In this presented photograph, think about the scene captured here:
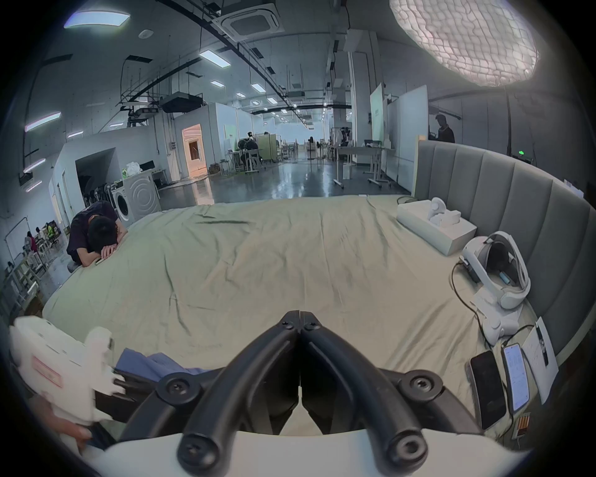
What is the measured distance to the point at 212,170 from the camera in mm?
6289

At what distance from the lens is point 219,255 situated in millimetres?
529

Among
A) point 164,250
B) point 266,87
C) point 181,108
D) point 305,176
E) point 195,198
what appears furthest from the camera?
point 266,87

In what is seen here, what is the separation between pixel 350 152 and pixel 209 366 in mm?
3269

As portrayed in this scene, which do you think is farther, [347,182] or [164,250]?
[347,182]

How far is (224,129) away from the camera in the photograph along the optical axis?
5989 mm

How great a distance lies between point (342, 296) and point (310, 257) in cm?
16.3

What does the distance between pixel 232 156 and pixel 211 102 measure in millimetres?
2937

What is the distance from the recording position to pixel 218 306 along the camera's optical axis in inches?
13.95

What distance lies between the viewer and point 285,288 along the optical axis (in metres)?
0.398

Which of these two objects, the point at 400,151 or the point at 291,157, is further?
the point at 291,157

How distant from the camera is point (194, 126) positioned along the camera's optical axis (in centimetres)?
565.1

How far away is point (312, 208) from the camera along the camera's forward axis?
32.61 inches

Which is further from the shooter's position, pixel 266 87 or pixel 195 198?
pixel 266 87

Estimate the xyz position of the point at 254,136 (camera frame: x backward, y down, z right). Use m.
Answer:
(-6.082, -4.028, -1.706)

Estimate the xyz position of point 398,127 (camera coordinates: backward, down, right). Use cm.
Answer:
(-266.9, -218.3, 198.4)

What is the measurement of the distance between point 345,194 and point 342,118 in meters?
5.110

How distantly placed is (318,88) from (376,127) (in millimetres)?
4294

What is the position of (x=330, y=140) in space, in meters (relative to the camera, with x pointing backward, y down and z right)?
(-6.056, -3.780, 1.250)

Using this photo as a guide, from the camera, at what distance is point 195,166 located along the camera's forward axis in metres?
6.543

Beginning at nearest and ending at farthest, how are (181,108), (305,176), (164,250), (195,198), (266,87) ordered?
(164,250) < (195,198) < (305,176) < (181,108) < (266,87)

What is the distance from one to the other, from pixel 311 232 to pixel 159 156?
8241mm

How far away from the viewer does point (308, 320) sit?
9.0cm
